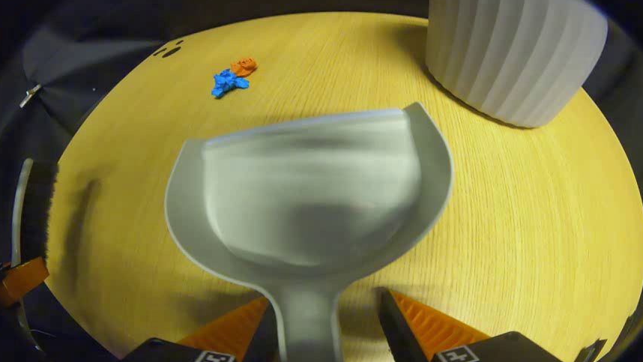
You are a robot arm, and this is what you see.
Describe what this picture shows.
A gripper with orange fingers is at the bottom of the view by a grey dustpan, over a round wooden table with small blue and orange crumpled pieces and a ribbed pale grey container.
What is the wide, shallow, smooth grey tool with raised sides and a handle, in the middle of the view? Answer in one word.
Dustpan
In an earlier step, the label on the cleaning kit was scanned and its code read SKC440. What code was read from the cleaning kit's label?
The code read from the cleaning kit's label was SKC440.
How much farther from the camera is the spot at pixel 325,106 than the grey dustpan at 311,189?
0.05 m.
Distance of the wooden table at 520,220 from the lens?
0.14 m.
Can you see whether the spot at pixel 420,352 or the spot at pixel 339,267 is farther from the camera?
The spot at pixel 339,267.
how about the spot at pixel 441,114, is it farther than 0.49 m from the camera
No.
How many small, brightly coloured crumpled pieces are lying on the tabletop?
Two pieces
